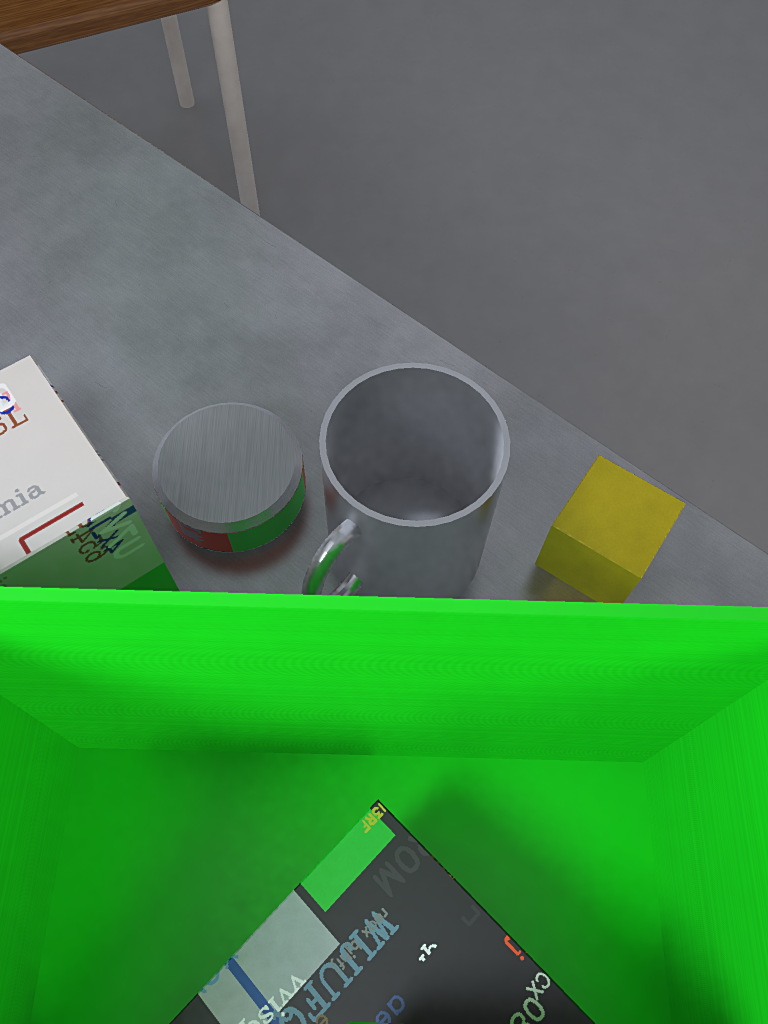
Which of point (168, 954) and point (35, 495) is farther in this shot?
point (168, 954)

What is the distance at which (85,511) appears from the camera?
0.979ft

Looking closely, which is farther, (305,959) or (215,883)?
(215,883)

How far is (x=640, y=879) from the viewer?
42.1 centimetres

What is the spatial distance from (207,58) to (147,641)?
1.721m

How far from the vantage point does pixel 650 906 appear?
0.415m

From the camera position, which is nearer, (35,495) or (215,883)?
(35,495)

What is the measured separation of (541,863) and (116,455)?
334mm

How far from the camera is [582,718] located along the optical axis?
0.364m

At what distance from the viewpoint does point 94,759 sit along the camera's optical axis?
1.451ft

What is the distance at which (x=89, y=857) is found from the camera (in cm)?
42.1

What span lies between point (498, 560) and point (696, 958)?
0.220 metres

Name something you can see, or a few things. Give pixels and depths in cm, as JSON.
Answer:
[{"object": "mug", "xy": [408, 472], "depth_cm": 51.1}]

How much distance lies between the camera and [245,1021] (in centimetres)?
34.7

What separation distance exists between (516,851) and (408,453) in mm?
218

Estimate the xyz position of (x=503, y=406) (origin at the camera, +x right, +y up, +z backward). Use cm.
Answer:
(7.6, 6.7, -54.7)

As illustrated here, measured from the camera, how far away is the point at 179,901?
0.413m

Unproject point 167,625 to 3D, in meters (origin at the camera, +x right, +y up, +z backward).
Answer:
(-0.067, -0.035, -0.268)
